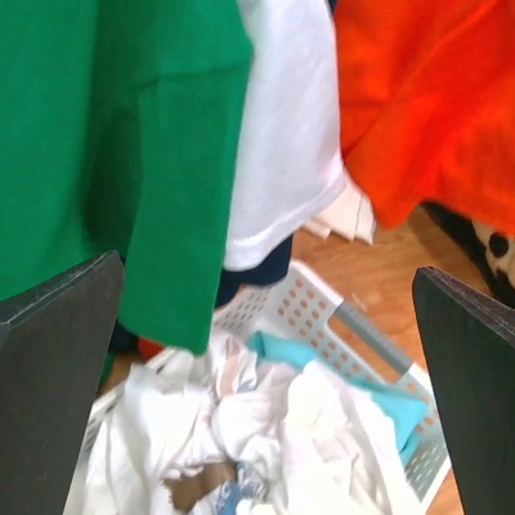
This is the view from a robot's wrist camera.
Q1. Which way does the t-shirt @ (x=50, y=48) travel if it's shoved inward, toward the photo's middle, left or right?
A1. Right.

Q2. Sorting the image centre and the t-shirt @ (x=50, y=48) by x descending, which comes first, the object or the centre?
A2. The centre.

